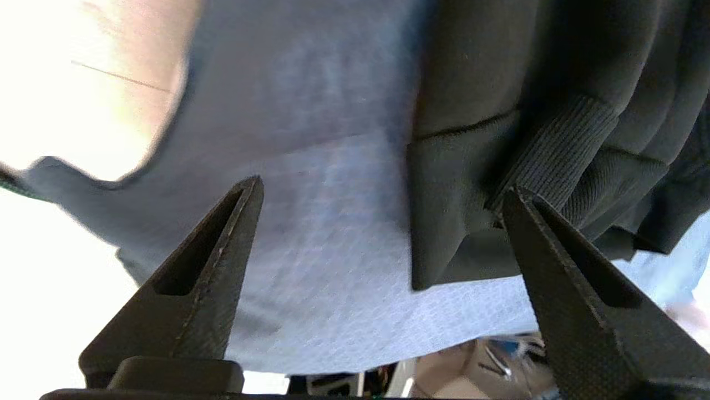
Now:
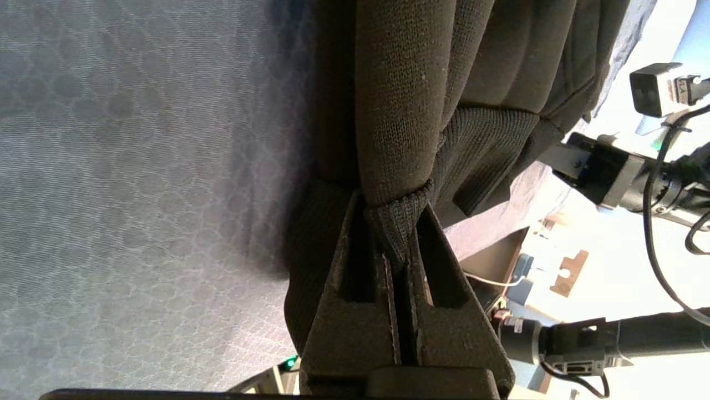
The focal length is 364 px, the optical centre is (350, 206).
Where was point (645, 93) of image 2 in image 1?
out of view
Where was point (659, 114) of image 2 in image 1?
out of view
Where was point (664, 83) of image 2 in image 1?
out of view
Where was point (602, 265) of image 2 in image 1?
out of view
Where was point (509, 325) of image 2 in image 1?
out of view
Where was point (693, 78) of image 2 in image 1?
out of view
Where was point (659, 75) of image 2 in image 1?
out of view
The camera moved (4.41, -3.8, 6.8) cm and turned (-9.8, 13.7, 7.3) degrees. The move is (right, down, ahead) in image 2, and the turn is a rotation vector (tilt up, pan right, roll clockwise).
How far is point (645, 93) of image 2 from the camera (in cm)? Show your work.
Match in image 1: out of view, so can't triangulate
Estimated depth ≈ 31.8 cm
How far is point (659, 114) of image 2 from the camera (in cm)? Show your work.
Match in image 1: out of view, so can't triangulate
Estimated depth ≈ 31.3 cm
